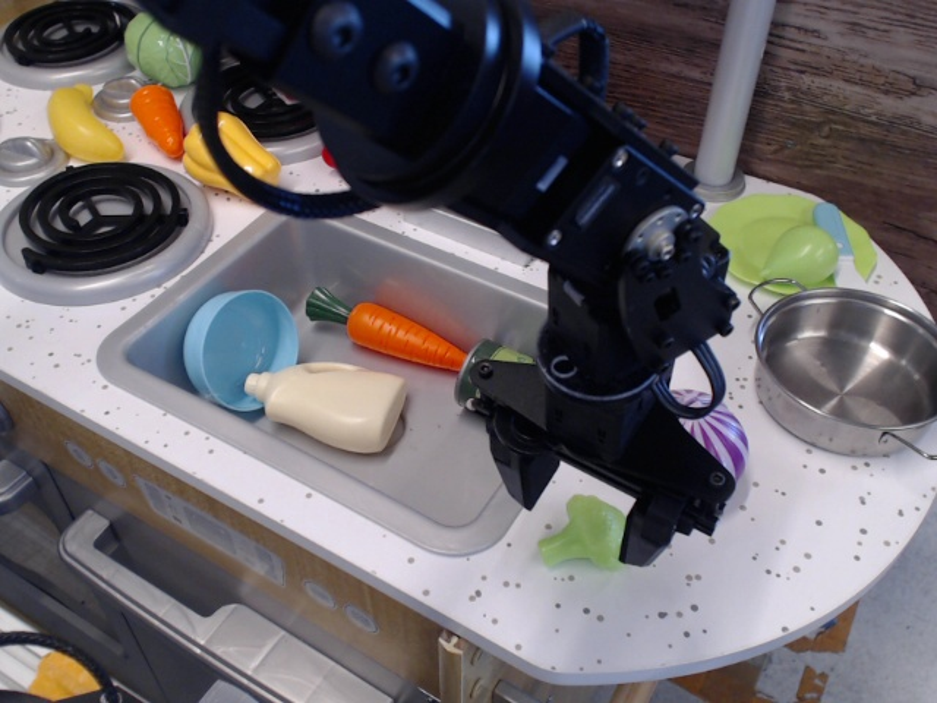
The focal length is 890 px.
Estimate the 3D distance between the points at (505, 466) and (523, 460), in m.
0.009
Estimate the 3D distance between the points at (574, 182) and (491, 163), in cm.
4.2
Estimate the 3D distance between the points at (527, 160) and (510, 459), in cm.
17.5
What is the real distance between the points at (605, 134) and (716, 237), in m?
0.078
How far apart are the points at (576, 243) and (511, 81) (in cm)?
5.6
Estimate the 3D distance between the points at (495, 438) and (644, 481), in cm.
5.7
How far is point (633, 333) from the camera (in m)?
0.237
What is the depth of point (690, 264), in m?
0.229
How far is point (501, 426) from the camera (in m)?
0.333
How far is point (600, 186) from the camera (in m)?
0.193
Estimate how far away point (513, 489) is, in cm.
36.0
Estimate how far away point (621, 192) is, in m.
0.197
